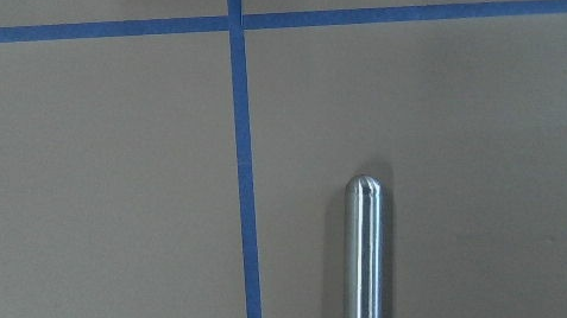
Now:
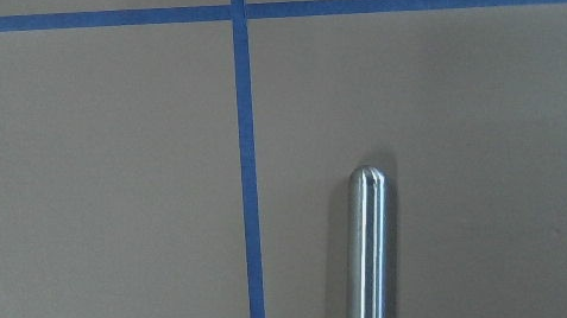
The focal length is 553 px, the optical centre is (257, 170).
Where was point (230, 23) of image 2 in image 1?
[227, 33]
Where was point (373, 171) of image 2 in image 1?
[369, 180]
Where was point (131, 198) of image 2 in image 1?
[129, 207]
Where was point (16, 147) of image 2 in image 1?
[15, 157]
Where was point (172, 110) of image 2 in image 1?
[170, 120]
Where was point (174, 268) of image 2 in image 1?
[171, 277]
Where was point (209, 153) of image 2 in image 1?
[207, 163]
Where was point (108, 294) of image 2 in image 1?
[107, 303]
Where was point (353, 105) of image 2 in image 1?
[349, 114]
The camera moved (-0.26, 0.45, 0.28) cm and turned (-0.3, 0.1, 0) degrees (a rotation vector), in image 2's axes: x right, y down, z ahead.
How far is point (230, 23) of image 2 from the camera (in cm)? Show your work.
Match in image 1: (227, 33)
Lens distortion: small
With the camera's turn undone = (227, 33) rotated by (0.3, -0.1, 0) degrees = (226, 30)
Disparity in y = 30 - 23 = 7 px, too small to triangulate
Estimated depth ≈ 36.1 cm
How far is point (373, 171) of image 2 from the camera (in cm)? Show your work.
Match in image 1: (369, 180)
Lens distortion: small
With the camera's turn undone = (369, 180) rotated by (0.3, -0.1, 0) degrees = (368, 177)
Disparity in y = 177 - 171 = 6 px, too small to triangulate
Estimated depth ≈ 36.4 cm
